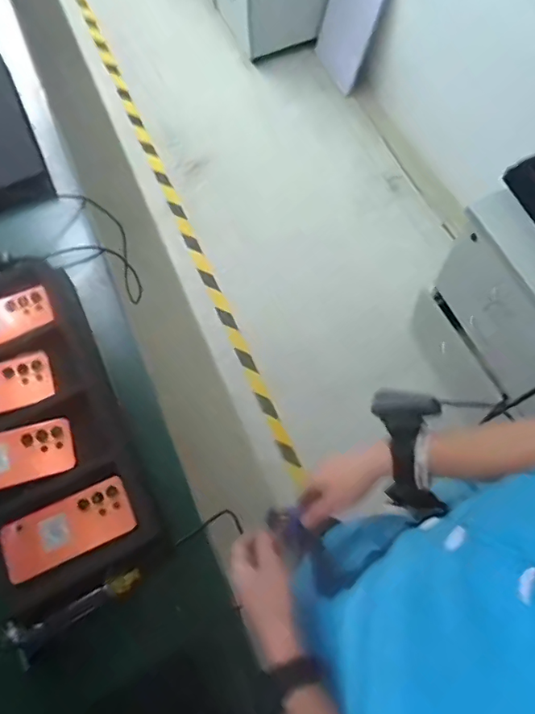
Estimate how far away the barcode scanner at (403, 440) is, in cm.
53.7
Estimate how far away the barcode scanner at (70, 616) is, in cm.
60.1
